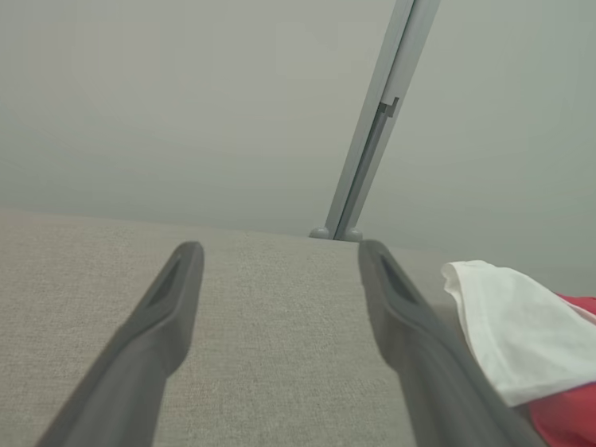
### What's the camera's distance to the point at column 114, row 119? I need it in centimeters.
56.9 cm

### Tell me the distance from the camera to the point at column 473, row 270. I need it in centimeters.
30.3 cm

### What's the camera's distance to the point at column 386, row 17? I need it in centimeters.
59.5 cm

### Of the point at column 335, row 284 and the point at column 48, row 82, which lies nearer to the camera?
the point at column 335, row 284

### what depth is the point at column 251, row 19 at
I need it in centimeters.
55.1 cm

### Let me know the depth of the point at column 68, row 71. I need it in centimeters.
52.3 cm

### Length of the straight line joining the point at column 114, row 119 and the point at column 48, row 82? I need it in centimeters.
9.5 cm

